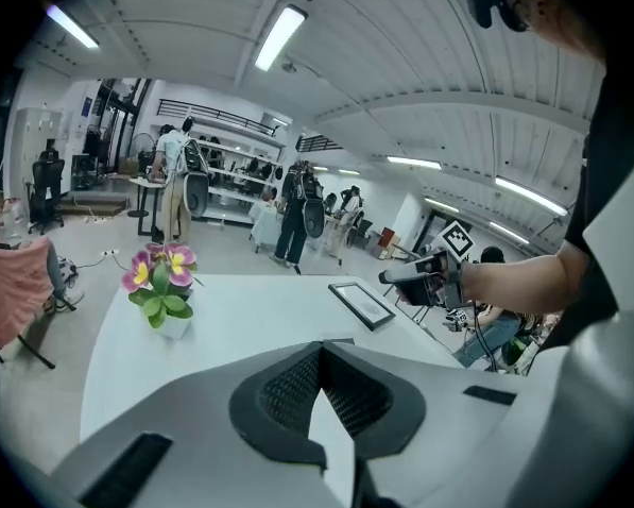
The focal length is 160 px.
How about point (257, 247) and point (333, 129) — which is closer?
point (257, 247)

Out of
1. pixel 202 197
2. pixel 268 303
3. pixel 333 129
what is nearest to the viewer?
pixel 268 303

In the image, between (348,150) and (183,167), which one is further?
(348,150)

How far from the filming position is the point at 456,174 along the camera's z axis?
2.610m

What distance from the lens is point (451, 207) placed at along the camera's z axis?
4.011 meters

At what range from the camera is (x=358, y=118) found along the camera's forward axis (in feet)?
8.753

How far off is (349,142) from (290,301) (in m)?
4.792

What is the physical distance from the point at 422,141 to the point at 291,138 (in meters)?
2.799

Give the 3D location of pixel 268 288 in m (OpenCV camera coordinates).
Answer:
(-0.132, 0.093, 0.417)

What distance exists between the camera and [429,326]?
2073mm

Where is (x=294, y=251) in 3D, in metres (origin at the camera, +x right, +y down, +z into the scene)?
(-0.306, -0.037, 2.182)

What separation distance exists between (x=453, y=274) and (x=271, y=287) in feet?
1.387

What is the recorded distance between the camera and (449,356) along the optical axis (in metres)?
0.372

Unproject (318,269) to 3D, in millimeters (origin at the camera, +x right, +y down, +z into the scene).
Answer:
(17, 257, 2653)

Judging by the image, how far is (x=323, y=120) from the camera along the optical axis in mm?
3026

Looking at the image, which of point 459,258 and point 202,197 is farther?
point 202,197

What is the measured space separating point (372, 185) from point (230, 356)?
5882mm

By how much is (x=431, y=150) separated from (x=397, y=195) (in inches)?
83.16

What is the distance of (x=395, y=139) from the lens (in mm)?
2861

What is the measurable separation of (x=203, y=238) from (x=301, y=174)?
5.710 ft

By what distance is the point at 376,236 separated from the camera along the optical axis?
5.037 meters

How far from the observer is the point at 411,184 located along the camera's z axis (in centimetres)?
433.4

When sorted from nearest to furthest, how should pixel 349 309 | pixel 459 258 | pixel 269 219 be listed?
pixel 459 258 < pixel 349 309 < pixel 269 219
